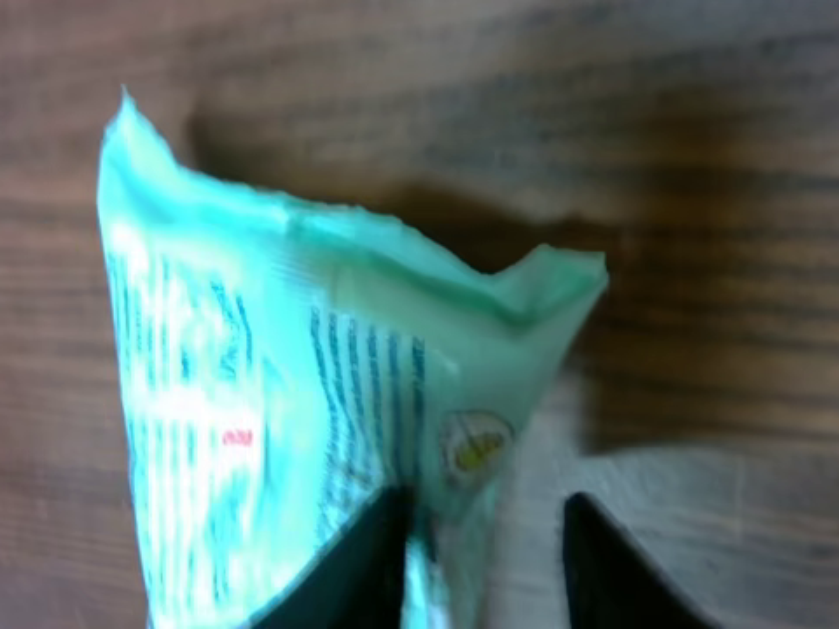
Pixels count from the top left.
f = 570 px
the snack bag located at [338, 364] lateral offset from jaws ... 1.0in left
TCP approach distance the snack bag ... 0.4in
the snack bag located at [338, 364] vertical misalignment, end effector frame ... 1.0in up
